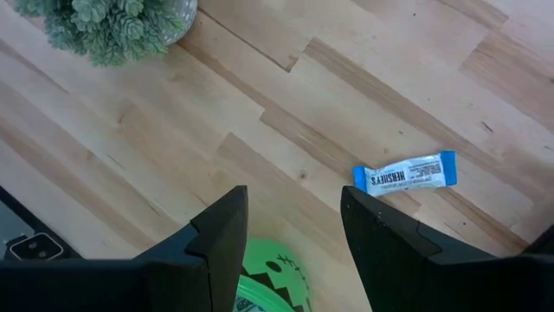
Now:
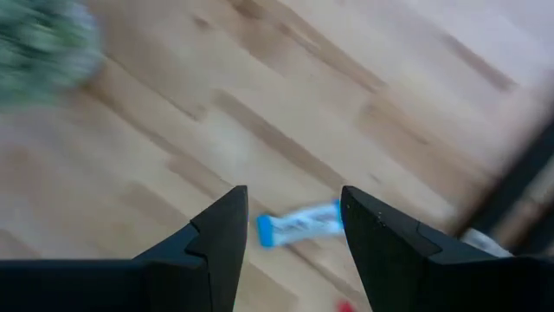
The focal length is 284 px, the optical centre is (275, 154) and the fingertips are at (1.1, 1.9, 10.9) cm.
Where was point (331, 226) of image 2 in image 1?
[431, 179]
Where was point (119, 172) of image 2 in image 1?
[214, 124]
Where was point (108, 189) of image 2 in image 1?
[205, 141]
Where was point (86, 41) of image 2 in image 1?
out of view
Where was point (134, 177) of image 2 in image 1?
[229, 129]
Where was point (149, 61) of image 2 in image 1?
[240, 12]
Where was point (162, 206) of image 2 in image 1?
[255, 158]
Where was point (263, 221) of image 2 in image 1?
[358, 171]
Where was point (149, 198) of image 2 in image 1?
[243, 150]
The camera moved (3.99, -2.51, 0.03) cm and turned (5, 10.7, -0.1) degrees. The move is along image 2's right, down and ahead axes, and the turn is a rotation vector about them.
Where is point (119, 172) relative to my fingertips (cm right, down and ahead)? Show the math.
Same point in image 1: (214, 124)
Lens distortion: small
Without the rotation = (214, 124) rotated by (-5, -10.7, 0.1) degrees = (156, 148)
Disparity in x = 156 - 119 = 37 px
Pixels from centre = 156 - 275 = -119 px
Depth = (focal length * move right - pixels from centre * move ahead) / disparity = (284 * 3.99 - (-119) * 0.03) / 37 = (1133.16 - (-3.57)) / 37 = 1136.73 / 37 = 30.7 cm
Right of the camera ~ -17.1 cm
Down from the camera ~ 1.9 cm
From the fingertips = (right, down, depth) - fingertips = (-17.1, 1.9, 30.7) - (1.1, 1.9, 10.9) = (-18.2, 0.0, 19.8) cm
Is that point where the fingertips would close? no
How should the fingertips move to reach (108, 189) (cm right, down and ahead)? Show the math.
Same point in image 1: (205, 141)
Lens distortion: small
Without the rotation = (205, 141) rotated by (-5, -10.7, 0.1) degrees = (145, 166)
Disparity in x = 145 - 108 = 37 px
Pixels from centre = 145 - 275 = -130 px
Depth = (focal length * move right - pixels from centre * move ahead) / disparity = (284 * 3.99 - (-130) * 0.03) / 37 = (1133.16 - (-3.9)) / 37 = 1137.06 / 37 = 30.7 cm
Right of the camera ~ -18.2 cm
Down from the camera ~ 3.8 cm
From the fingertips = (right, down, depth) - fingertips = (-18.2, 3.8, 30.7) - (1.1, 1.9, 10.9) = (-19.3, 1.9, 19.8) cm
Is that point where the fingertips would close? no
